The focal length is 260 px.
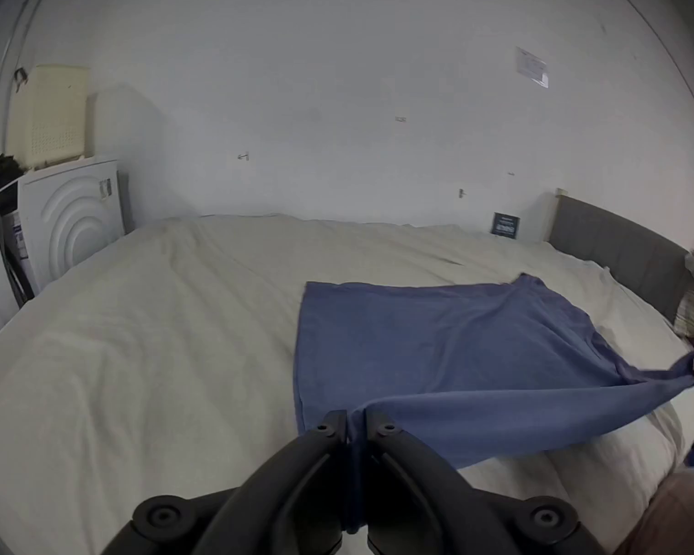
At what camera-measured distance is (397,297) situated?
0.48 meters

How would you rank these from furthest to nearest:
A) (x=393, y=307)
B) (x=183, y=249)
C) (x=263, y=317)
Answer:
(x=183, y=249), (x=393, y=307), (x=263, y=317)

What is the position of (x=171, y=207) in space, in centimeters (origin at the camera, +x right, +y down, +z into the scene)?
(-82.0, -34.4, 102.9)

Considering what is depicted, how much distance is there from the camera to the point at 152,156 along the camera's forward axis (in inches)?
35.98

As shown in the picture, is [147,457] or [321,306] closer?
[147,457]

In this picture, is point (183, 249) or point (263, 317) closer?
point (263, 317)

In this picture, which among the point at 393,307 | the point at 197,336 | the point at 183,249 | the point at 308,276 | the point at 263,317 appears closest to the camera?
the point at 197,336

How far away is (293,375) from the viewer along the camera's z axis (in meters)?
0.30

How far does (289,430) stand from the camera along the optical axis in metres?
0.23

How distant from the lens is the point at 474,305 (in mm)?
468

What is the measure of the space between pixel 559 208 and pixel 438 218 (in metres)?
0.71

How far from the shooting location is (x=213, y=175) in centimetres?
99.6

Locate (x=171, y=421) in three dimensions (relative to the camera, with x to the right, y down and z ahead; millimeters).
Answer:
(-196, 154, 216)

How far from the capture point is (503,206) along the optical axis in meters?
1.15

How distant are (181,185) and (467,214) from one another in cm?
134.7

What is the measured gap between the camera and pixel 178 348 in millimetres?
312

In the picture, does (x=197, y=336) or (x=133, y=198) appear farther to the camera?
(x=133, y=198)

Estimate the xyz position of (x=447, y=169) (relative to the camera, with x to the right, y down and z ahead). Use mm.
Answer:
(449, -496, 1065)

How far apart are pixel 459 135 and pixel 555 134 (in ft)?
2.07

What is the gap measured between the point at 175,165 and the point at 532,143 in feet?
5.64

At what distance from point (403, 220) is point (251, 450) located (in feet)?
3.60

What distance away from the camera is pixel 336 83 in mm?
880

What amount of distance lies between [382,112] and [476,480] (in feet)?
3.85
